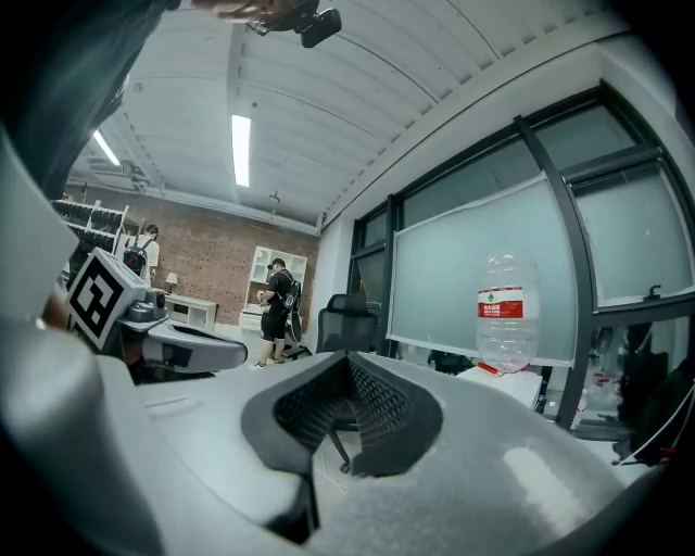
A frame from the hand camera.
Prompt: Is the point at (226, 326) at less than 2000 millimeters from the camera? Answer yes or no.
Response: No.

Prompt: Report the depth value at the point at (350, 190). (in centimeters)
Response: 233.9

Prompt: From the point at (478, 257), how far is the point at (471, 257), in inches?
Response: 2.1

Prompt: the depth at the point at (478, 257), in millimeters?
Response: 1038

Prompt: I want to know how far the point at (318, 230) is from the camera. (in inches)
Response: 131.1

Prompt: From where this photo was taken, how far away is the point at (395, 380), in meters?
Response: 0.066

